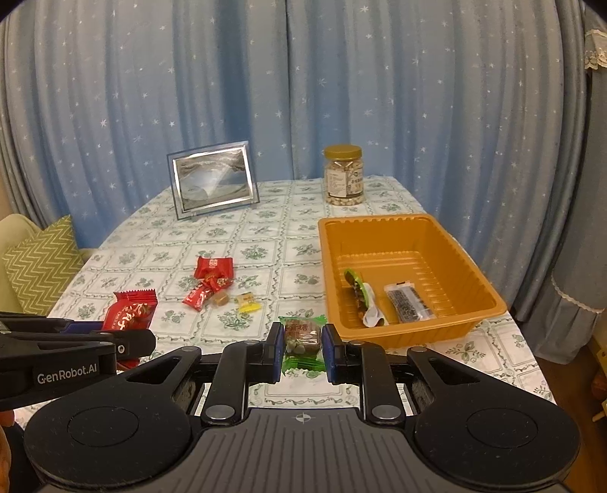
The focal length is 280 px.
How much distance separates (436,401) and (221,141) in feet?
3.288

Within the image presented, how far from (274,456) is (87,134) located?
128.9cm

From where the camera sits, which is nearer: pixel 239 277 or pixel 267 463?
pixel 267 463

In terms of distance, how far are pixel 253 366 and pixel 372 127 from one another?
914 millimetres

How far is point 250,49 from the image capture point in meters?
0.664

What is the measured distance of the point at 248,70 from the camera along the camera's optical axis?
70.8 centimetres

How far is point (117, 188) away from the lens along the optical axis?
0.940 m

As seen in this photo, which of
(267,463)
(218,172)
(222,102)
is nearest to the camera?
(267,463)

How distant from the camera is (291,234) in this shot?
586mm

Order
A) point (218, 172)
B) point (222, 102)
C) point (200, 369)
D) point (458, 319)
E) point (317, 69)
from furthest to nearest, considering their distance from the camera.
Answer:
point (222, 102)
point (317, 69)
point (218, 172)
point (458, 319)
point (200, 369)

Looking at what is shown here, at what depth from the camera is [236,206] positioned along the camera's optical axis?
0.723m

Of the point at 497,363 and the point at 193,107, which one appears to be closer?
the point at 497,363

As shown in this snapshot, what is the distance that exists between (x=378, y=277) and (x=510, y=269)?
1.139 m

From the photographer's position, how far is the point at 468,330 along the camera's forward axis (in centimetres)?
31.3

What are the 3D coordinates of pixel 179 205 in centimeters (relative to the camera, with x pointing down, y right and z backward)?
(-14.6, -31.3, -66.3)

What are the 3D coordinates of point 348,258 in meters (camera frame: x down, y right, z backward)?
(-0.008, 0.082, -0.501)

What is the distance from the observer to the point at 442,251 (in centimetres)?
42.5

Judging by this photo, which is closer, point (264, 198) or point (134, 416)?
point (134, 416)

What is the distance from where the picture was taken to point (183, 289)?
457mm

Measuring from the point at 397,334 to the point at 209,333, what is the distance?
24.8 cm

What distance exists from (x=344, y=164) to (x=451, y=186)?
563mm

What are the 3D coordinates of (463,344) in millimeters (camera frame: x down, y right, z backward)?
(105, 207, -315)

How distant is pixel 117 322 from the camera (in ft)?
0.518
